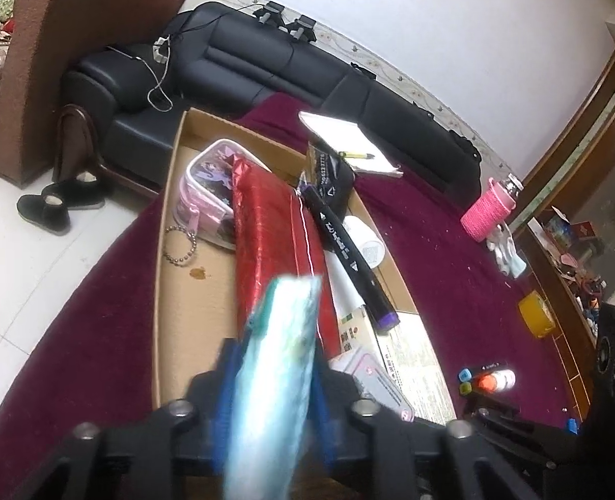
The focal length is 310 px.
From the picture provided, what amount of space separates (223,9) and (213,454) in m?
1.689

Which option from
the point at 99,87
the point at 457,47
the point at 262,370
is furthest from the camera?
the point at 457,47

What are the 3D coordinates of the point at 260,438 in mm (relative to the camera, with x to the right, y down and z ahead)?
(-13, 55, 79)

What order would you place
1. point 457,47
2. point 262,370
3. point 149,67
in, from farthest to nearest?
1. point 457,47
2. point 149,67
3. point 262,370

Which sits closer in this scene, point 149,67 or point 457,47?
point 149,67

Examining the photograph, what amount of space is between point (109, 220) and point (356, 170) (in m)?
1.010

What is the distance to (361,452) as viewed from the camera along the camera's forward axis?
0.215 ft

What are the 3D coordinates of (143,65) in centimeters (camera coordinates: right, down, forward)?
(-64.1, -77.2, 99.1)

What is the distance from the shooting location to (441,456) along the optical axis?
6.4 cm

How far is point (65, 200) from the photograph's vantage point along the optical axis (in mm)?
933

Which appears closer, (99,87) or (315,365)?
(315,365)

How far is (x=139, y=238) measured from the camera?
0.623 feet

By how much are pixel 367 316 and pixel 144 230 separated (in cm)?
16.2

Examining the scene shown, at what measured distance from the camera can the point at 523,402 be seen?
1.148 feet

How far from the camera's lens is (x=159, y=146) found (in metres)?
0.938

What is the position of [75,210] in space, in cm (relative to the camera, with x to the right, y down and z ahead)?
(-90.9, -17.2, 98.5)

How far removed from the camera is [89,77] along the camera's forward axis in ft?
2.588

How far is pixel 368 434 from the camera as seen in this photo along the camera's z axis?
0.232 ft

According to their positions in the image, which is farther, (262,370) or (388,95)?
(388,95)

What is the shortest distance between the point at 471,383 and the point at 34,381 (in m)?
0.371

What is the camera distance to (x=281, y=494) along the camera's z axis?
0.232 ft

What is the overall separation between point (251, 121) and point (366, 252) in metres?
0.277

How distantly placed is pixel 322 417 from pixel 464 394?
0.886 ft
